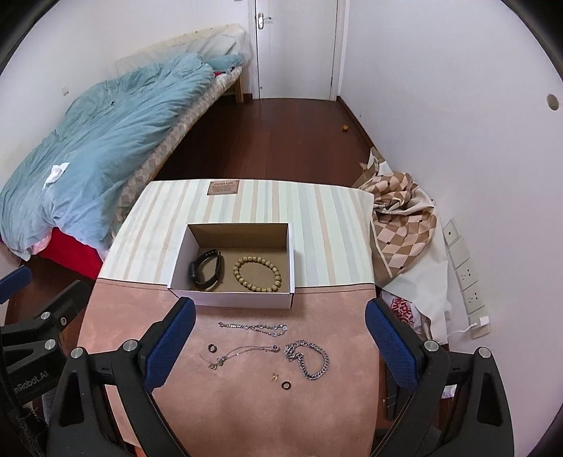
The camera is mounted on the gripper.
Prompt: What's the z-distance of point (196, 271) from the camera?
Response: 13.1 inches

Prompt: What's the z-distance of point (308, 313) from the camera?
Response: 12.8 inches

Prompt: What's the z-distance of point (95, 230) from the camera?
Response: 15.3 inches

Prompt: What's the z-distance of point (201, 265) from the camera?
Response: 14.5 inches

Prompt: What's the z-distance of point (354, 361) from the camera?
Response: 10.9 inches

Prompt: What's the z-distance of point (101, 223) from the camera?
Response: 15.8 inches

